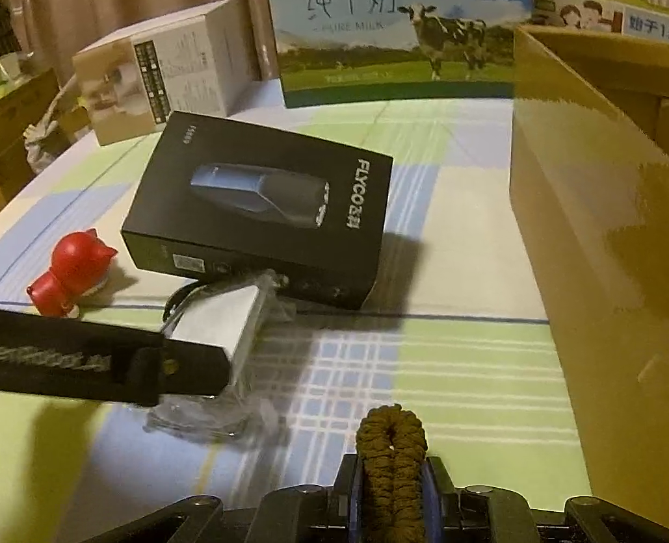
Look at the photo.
Pixel (x=56, y=460) is at a depth of 8.3 inches.
Comparing pixel (x=116, y=107) with pixel (x=589, y=136), the nearer to the camera is pixel (x=589, y=136).
In terms of distance to the camera, between pixel (x=335, y=200) and pixel (x=554, y=425) the larger belongs to pixel (x=335, y=200).
The picture puts pixel (x=581, y=67) at a depth of 10.0 inches.
